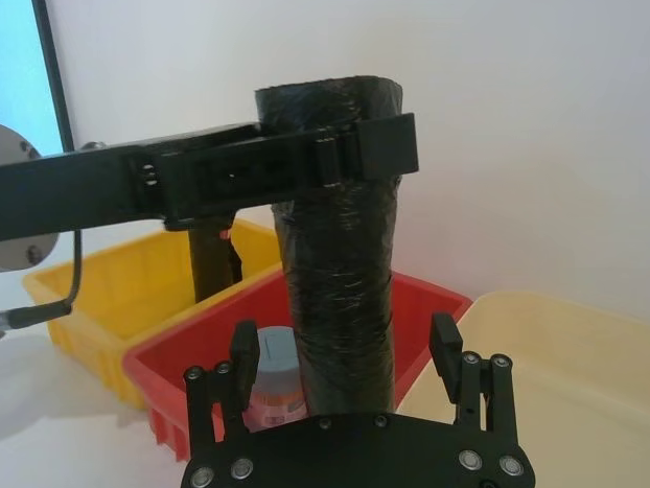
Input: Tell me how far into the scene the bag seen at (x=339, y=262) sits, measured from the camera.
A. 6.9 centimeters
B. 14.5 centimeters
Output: B
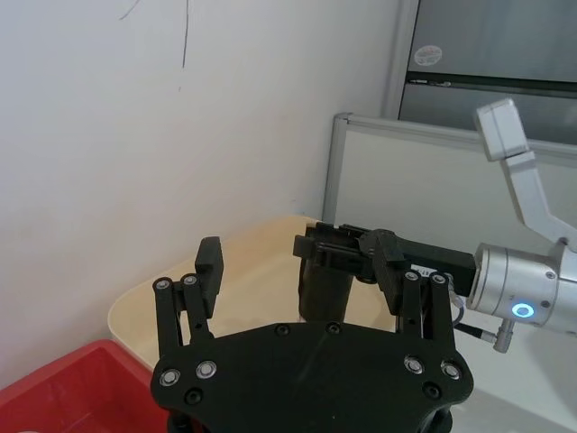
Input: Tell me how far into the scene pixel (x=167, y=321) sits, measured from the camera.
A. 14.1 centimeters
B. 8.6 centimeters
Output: A
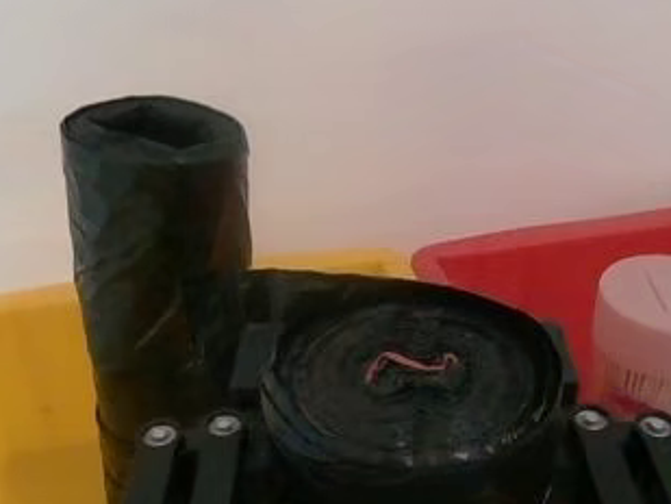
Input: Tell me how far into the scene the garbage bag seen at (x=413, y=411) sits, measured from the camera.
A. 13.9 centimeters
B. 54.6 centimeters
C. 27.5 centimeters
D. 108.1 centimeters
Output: A
